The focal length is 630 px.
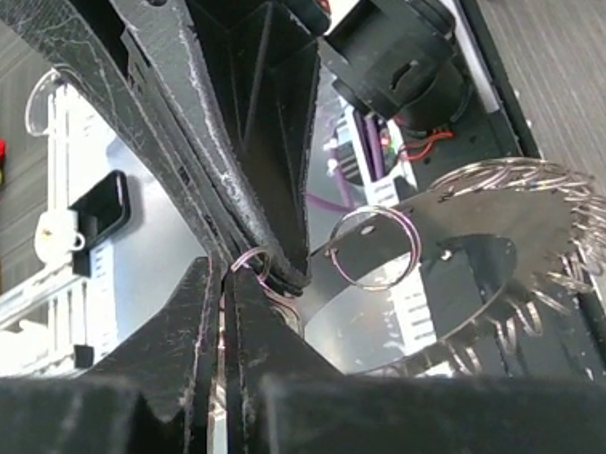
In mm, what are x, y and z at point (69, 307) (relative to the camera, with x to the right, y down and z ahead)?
(-290, 100, 758)

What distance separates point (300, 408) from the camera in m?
0.035

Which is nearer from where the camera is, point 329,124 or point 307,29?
point 307,29

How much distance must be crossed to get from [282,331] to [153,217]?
2.076ft

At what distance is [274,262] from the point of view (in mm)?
152

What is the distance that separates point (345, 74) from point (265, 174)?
282mm

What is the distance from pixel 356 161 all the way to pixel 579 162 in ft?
0.596

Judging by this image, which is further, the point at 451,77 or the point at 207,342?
the point at 451,77

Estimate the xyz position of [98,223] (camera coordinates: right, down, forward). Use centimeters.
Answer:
(-25.0, -0.4, 74.6)

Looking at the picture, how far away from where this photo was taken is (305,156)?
177 mm

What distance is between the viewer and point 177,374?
8.1 centimetres

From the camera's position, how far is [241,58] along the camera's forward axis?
0.563ft

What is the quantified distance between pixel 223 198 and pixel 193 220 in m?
0.011

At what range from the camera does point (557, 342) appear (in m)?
0.445

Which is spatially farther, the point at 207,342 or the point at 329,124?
the point at 329,124

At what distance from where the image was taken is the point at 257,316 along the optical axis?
0.107 meters

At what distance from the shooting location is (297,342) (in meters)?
0.096

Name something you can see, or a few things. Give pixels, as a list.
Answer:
- thin keyring [367,252]
- spiky silvery fanned disc [512,239]
